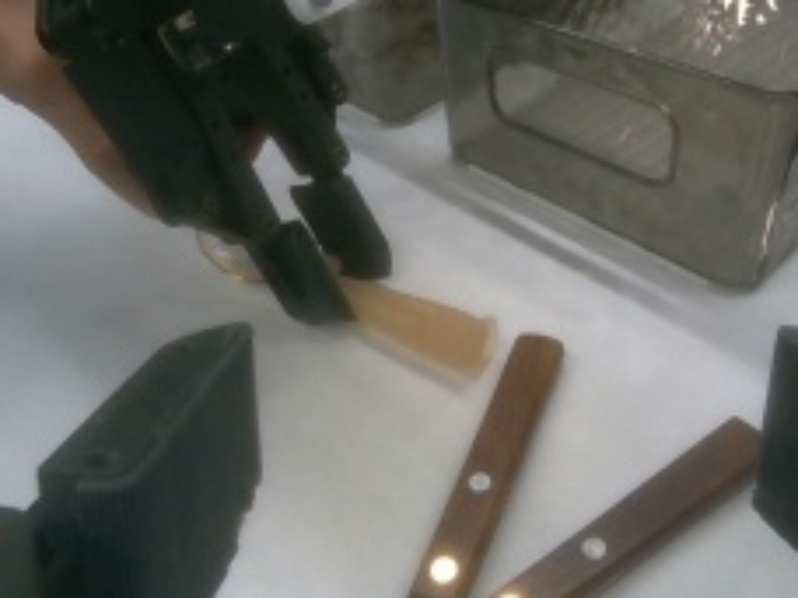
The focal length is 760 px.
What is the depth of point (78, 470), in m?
0.067
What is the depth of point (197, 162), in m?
0.219
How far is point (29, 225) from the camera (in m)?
0.338
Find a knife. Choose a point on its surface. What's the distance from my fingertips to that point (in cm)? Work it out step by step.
Where the fingertips would meet: pixel (499, 363), depth ≈ 11.2 cm
Knife: pixel (712, 470), depth ≈ 20.4 cm
Forward = object depth - fingertip depth = 20.4 - 11.2 = 9.2 cm
Right of the fingertips ≈ 6.4 cm
Down from the fingertips ≈ 3.4 cm
Total distance = sqrt(forward^2 + right^2 + down^2) = sqrt(9.2^2 + 6.4^2 + 3.4^2) = 11.7 cm
